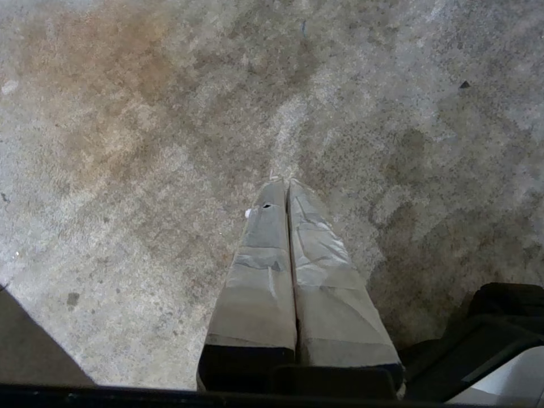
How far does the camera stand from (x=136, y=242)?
0.559 meters

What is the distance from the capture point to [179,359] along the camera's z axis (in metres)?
0.567

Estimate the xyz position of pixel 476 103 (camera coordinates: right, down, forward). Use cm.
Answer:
(30.1, -14.7, 55.9)

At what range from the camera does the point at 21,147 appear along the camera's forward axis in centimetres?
55.1

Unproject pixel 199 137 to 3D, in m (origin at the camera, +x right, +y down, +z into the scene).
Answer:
(-0.112, -0.100, 0.554)

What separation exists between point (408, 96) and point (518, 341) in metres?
0.353

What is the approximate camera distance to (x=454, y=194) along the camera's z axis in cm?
56.4

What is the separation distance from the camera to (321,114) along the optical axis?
1.822ft

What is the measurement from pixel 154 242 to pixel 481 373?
44.7cm

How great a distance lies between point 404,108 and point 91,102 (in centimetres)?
47.4

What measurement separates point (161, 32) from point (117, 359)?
0.515m

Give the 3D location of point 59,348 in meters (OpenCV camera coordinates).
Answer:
(-0.343, 0.233, 0.563)

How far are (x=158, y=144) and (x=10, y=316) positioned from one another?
36.9 cm

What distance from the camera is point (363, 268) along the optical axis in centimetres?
56.8

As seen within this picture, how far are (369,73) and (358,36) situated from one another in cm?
5.6

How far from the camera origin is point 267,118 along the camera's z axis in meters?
0.554

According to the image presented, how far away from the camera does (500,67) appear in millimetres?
558

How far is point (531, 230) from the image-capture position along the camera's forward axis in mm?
569
